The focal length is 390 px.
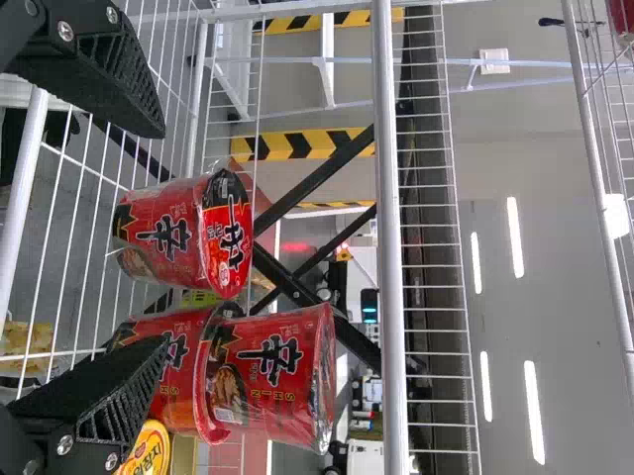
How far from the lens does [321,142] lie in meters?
1.711

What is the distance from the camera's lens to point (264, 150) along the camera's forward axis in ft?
5.721
